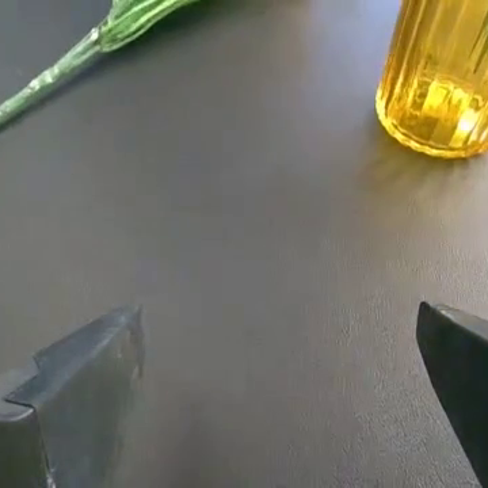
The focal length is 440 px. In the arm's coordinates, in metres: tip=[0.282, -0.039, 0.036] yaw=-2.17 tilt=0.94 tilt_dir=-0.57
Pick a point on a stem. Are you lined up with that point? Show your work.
Stem: at (86, 49)
Going straight down, the gripper lands at: (290, 376)
Error right in the picture ≈ -0.102 m
Error up in the picture ≈ 0.170 m
Picture right, in the arm's axes = (cos(yaw), sin(yaw)) = (cos(-2.17), sin(-2.17)) = (-0.564, -0.826)
Picture up, in the arm's axes = (-sin(yaw), cos(yaw)) = (0.826, -0.564)
Move = error right × picture right + error up × picture up = -0.102 × (-0.564, -0.826) + 0.170 × (0.826, -0.564) = (0.198, -0.012) m
New position = tip + move = (0.282, -0.039) + (0.198, -0.012) = (0.480, -0.051) m
Distance to move = √(0.198² + (-0.012)²) = 0.198 m
Lined up (within 0.02 m)? 0.198 ≥ 0.02, so no
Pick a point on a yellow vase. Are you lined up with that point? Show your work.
Yellow vase: at (475, 46)
Going straight down, the gripper lands at: (290, 376)
Error right in the picture ≈ 0.067 m
Error up in the picture ≈ 0.099 m
Picture right, in the arm's axes = (cos(yaw), sin(yaw)) = (cos(-2.17), sin(-2.17)) = (-0.564, -0.826)
Picture up, in the arm's axes = (-sin(yaw), cos(yaw)) = (0.826, -0.564)
Move = error right × picture right + error up × picture up = 0.067 × (-0.564, -0.826) + 0.099 × (0.826, -0.564) = (0.044, -0.111) m
New position = tip + move = (0.282, -0.039) + (0.044, -0.111) = (0.326, -0.150) m
Distance to move = √(0.044² + (-0.111)²) = 0.119 m
Lined up (within 0.02 m)? 0.119 ≥ 0.02, so no
